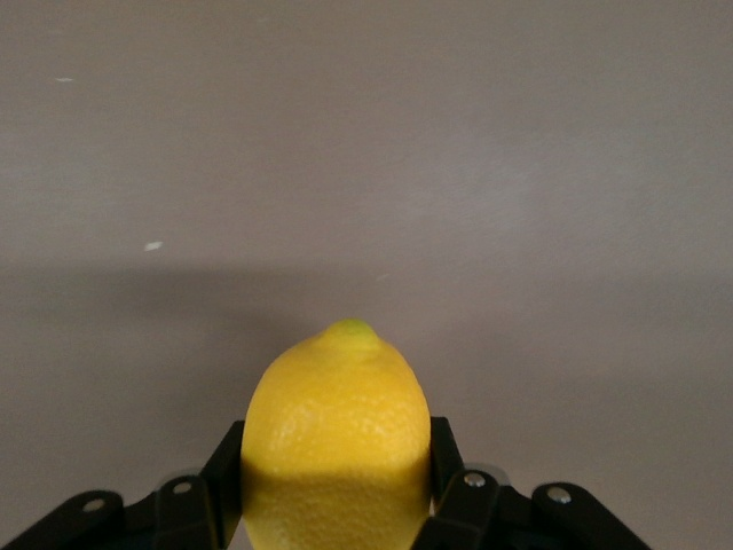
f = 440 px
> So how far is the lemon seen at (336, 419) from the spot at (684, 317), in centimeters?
~24.0 centimetres
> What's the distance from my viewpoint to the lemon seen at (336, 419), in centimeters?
~12.4 centimetres
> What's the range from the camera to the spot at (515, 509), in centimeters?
~10.8 centimetres
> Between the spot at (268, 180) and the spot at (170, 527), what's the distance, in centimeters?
~18.7 centimetres
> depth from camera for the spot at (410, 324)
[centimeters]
~25.6 centimetres
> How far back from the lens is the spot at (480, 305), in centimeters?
~25.6 centimetres
